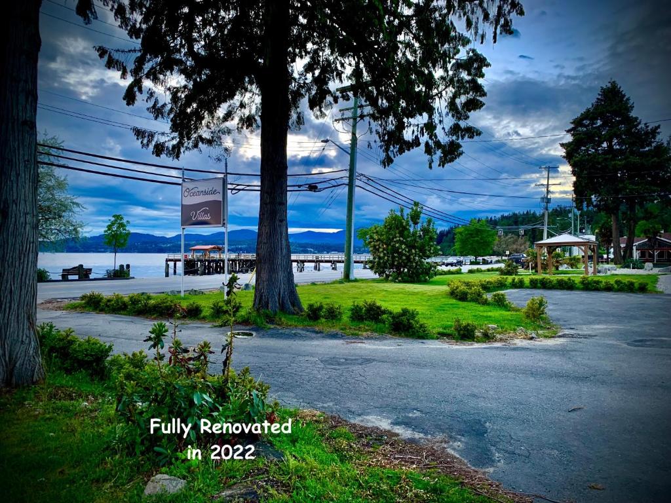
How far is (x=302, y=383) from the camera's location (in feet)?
18.5

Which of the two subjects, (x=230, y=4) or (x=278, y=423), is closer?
(x=278, y=423)

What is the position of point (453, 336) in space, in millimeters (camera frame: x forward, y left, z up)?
(9570, -3021, -2180)

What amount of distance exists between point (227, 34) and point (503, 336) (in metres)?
11.5

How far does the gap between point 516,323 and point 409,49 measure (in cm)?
840

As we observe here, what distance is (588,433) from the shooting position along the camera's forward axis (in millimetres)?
3961

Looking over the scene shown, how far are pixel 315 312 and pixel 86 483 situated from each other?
8.34 m

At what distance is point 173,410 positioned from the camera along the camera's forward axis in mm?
3152

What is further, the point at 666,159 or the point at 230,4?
the point at 666,159

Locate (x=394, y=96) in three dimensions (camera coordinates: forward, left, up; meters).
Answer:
(11.01, -1.73, 4.58)

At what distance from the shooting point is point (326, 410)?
15.0 feet

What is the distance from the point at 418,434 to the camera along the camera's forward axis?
396cm

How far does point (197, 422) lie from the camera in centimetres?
308

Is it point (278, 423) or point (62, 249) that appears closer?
point (278, 423)

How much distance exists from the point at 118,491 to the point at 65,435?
1200 millimetres

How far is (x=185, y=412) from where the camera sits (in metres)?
3.08

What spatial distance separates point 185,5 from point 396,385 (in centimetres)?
1072

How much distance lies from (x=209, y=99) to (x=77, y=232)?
2554 cm

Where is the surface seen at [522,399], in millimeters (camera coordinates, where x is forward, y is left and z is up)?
(5031, -2526, -1995)

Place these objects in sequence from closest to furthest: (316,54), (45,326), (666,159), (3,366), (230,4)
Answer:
(3,366), (45,326), (230,4), (316,54), (666,159)

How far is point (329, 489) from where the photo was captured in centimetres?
272

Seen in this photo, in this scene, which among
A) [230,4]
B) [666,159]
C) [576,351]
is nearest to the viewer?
[576,351]

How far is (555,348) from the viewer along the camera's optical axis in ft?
27.3
